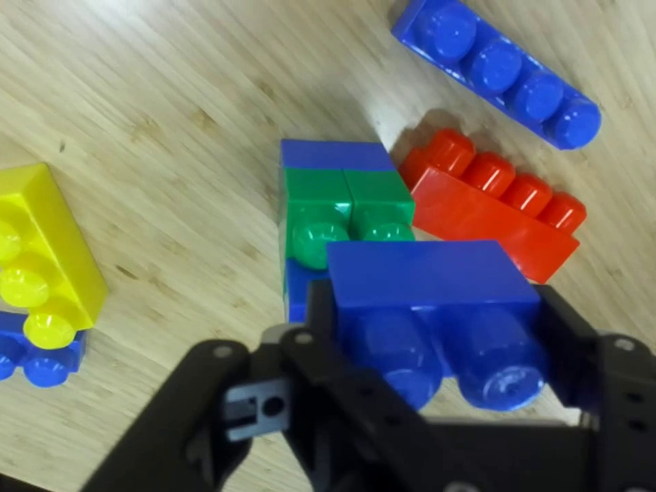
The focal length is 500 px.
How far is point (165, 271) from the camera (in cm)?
34.5
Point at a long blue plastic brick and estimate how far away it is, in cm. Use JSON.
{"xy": [436, 299], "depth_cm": 15.1}
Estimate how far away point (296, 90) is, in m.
0.286
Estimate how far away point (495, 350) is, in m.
0.139
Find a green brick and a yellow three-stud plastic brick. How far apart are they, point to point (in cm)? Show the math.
Green brick: pixel (382, 217), depth ≈ 24.2 cm
Yellow three-stud plastic brick: pixel (20, 233), depth ≈ 26.2 cm
Gap in the image plane ≈ 18.7 cm
Depth gap = 26.2 - 24.2 = 2.0 cm
Distance = sqrt(gap in the image plane^2 + depth gap^2) = sqrt(18.7^2 + 2.0^2) = 18.8 cm
